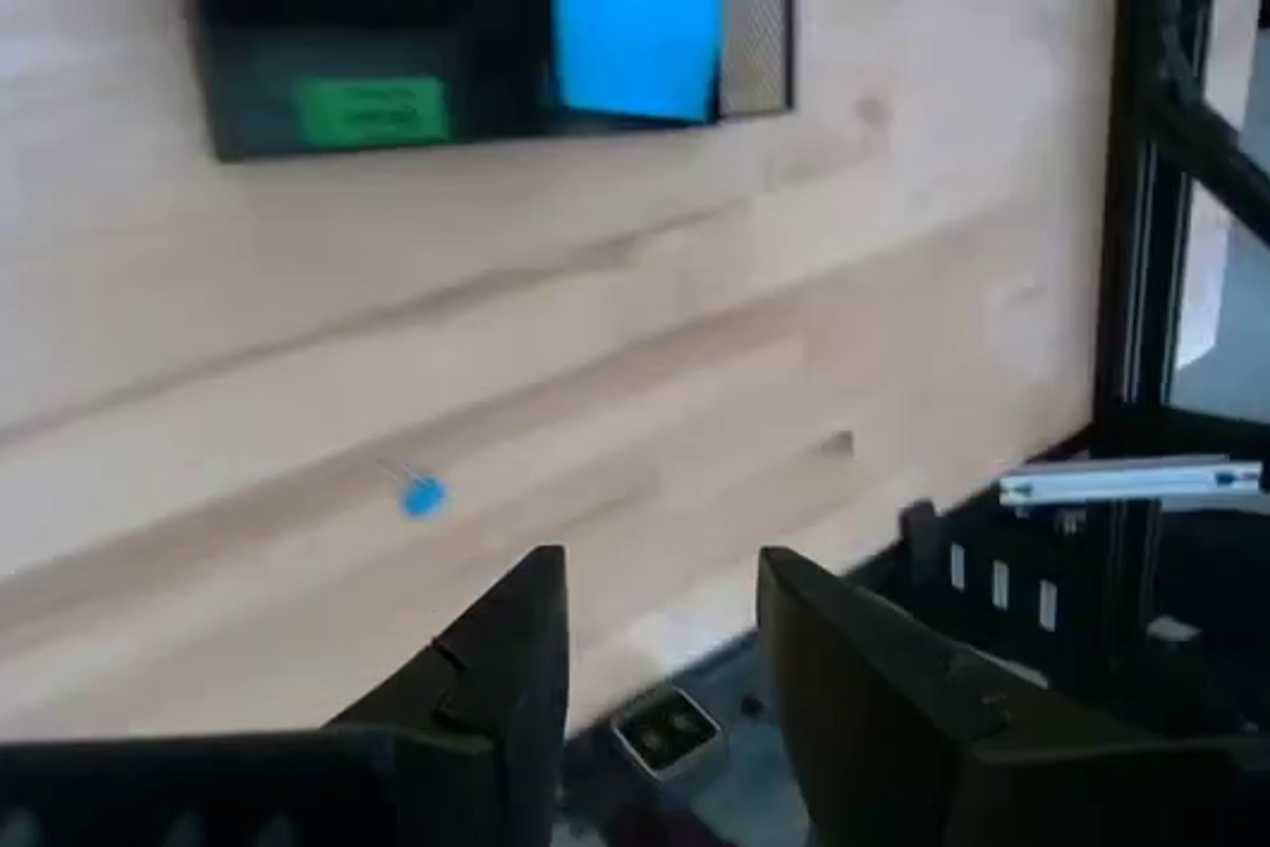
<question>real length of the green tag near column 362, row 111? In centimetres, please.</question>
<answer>Around 4.9cm</answer>
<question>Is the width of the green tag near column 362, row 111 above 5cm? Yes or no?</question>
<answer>No</answer>
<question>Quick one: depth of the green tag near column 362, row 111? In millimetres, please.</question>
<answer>Around 259mm</answer>
